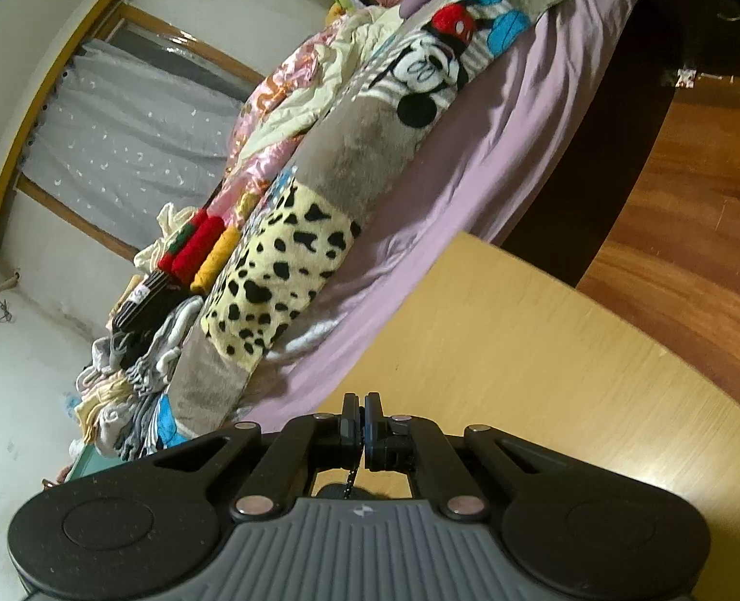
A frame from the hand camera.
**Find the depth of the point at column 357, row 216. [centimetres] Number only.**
52.3

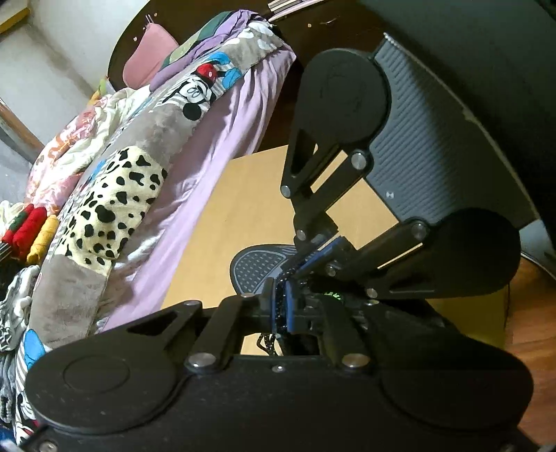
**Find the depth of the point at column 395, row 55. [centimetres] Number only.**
6.6

